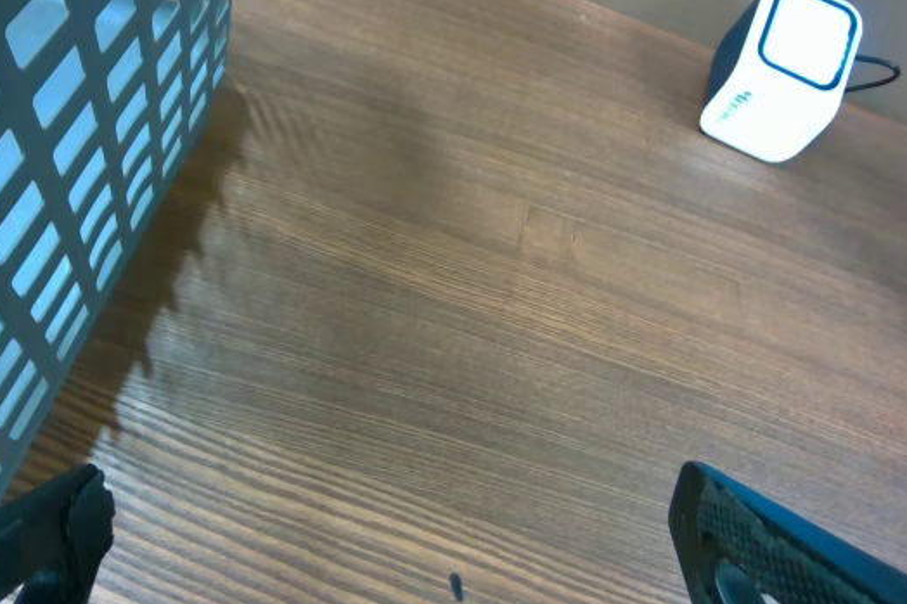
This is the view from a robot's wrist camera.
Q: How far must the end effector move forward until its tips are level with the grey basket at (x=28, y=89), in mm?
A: 88
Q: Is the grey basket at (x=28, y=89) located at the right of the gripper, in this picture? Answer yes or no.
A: no
